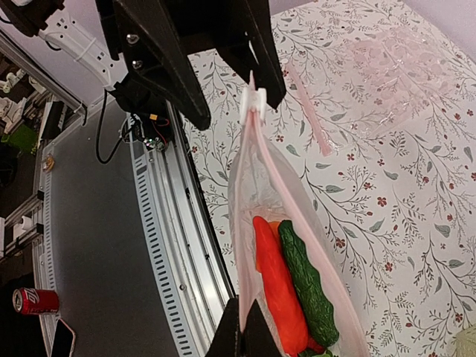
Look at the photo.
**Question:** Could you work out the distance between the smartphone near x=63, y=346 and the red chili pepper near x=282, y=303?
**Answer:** Just about 570 mm.

